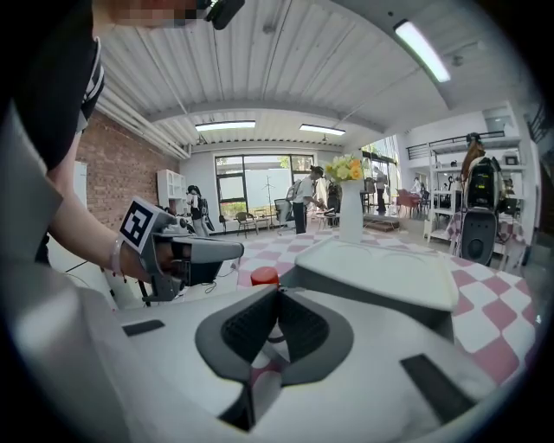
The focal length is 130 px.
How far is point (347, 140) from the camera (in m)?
3.854
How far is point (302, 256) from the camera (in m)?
0.239
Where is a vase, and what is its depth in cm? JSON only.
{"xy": [351, 203], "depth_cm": 44.4}
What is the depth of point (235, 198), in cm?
433.9
